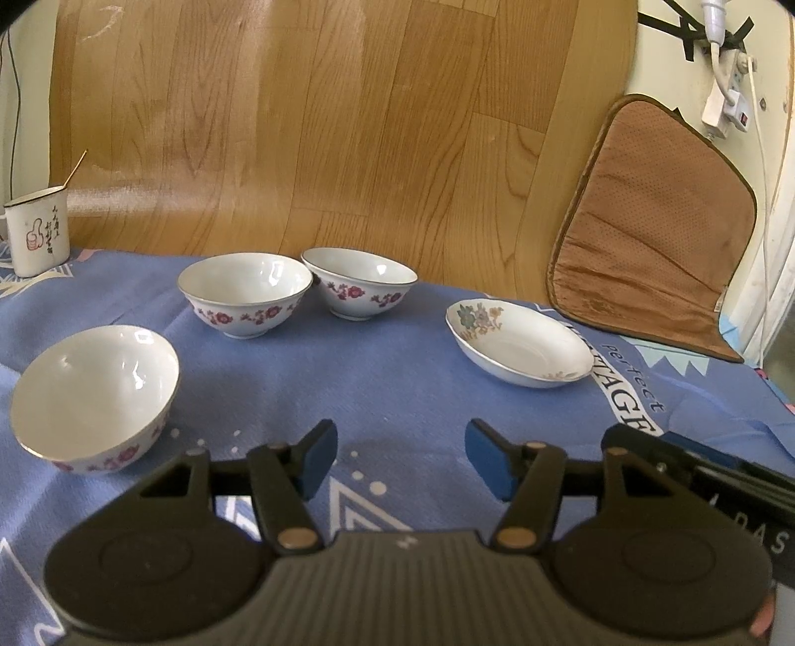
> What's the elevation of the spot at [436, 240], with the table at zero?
Around 1.0 inches.
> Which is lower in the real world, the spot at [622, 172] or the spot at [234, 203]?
The spot at [234, 203].
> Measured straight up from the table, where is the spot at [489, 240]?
Around 1.4 inches.
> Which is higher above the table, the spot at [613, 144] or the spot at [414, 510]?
The spot at [613, 144].
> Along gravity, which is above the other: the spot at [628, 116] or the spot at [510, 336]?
The spot at [628, 116].
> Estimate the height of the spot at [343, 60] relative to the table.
Around 8.4 inches.
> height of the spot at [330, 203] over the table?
Around 1.9 inches.
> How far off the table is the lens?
Around 5.4 inches.
